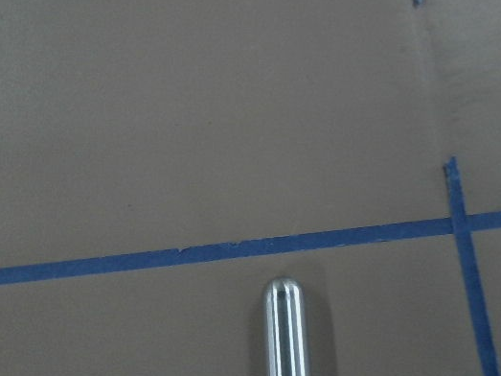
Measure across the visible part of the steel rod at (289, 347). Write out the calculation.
Real span ≈ 2.4 cm
Endpoints: (266, 349), (308, 347)
Span in the image = sqrt((308 - 266)^2 + (349 - 347)^2) = 42 px
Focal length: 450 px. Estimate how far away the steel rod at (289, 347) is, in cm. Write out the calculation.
Distance from the camera = focal length * real span / span in the image = 450 * 2.4 / 42 = 25.7 cm
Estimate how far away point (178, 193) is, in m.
0.271
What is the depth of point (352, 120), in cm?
27.8
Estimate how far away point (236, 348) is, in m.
0.253
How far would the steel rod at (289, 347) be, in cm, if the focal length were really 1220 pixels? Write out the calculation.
Distance from the camera = focal length * real span / span in the image = 1220 * 2.4 / 42 = 69.7 cm
